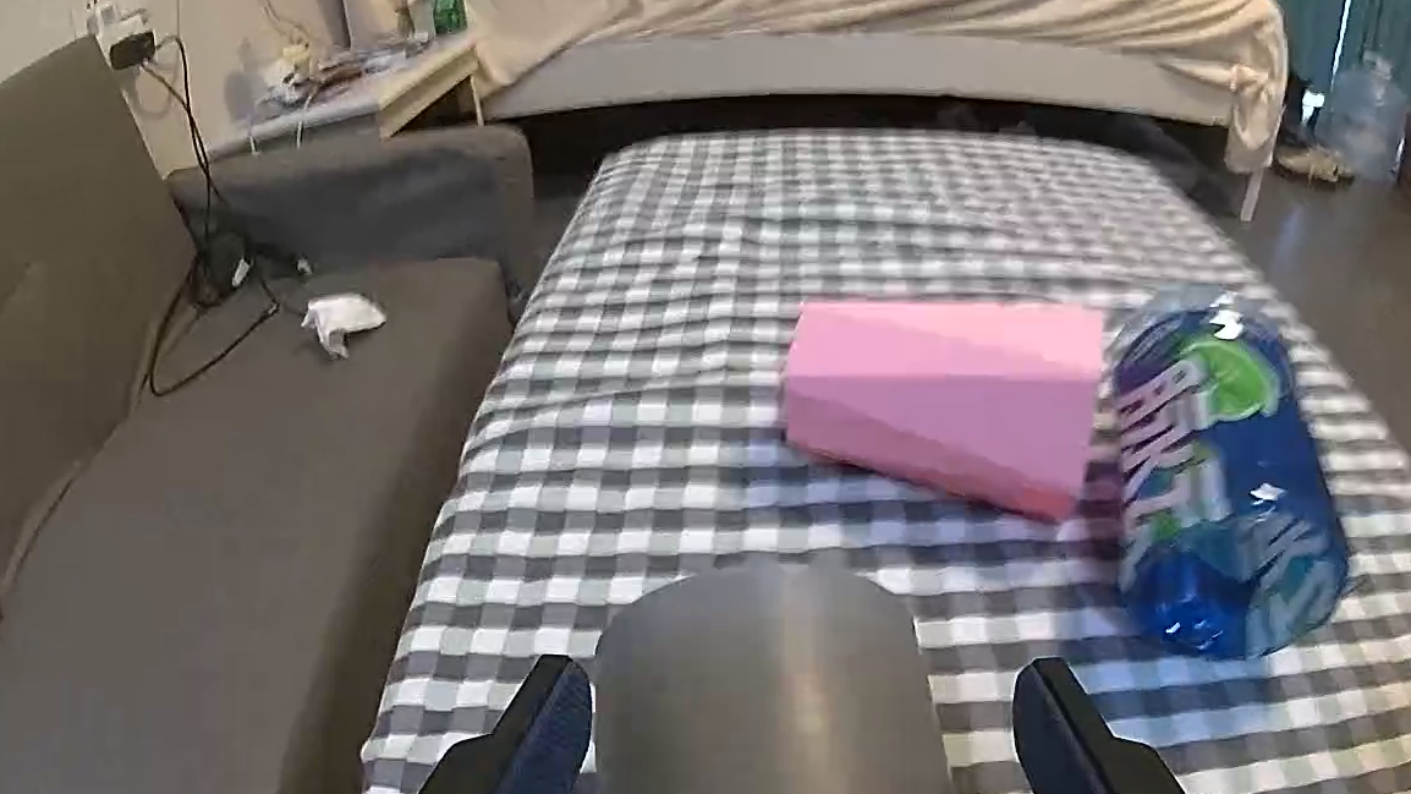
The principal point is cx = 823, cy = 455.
Taking the camera as the origin, where is the blue bottle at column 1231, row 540? Express it as x, y, z in cm along x right, y down, z forward.
Answer:
[10.5, 1.6, 16.2]
